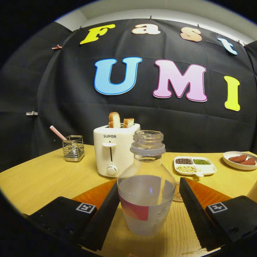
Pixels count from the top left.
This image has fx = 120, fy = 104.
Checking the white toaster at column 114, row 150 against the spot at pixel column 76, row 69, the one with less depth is the white toaster at column 114, row 150.
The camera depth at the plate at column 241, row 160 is 0.308 metres.
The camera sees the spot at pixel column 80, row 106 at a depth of 0.680 metres.
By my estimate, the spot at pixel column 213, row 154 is 0.468 metres from the camera.
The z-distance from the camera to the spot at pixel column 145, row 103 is 0.635 metres.
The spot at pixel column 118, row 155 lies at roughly 0.297 metres from the camera.
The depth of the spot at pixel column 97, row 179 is 0.302 metres.
